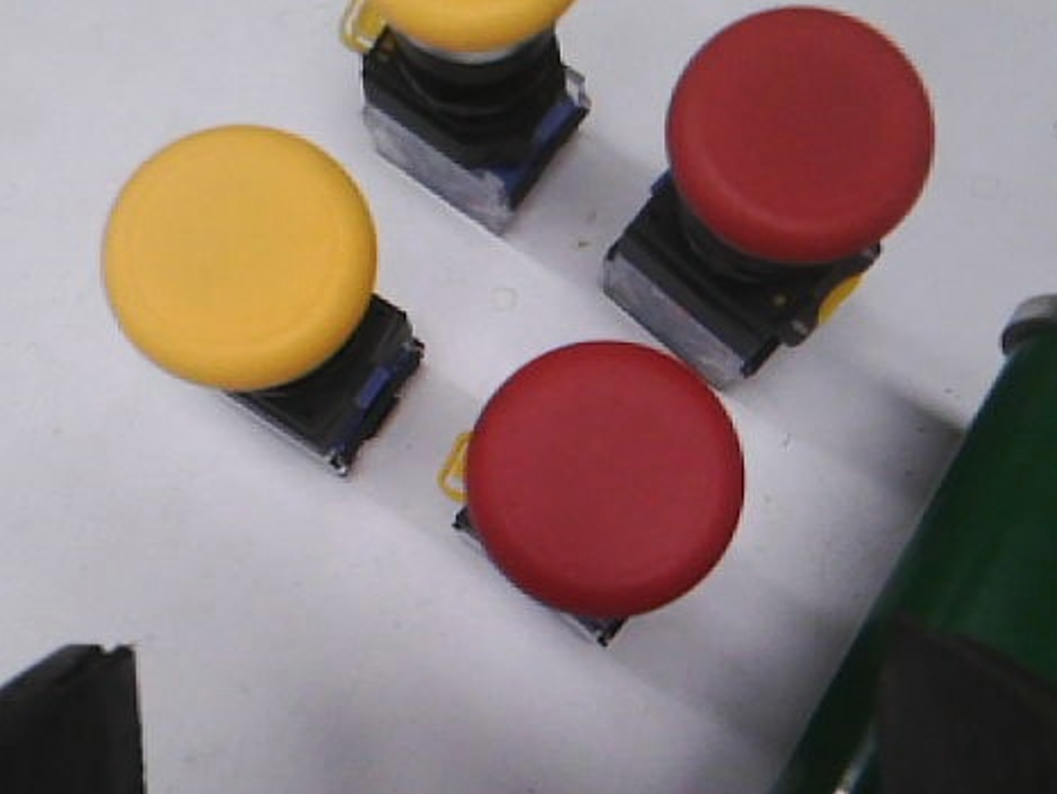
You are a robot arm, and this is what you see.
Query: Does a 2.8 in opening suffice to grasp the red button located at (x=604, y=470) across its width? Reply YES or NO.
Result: YES
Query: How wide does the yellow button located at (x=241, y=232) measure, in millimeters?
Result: roughly 38 mm
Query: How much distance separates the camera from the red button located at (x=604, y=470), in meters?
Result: 0.150 m.
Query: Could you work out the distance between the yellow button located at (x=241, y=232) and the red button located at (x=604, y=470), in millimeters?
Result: About 61 mm, straight-line.
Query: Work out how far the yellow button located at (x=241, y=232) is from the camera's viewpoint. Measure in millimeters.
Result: 156 mm.
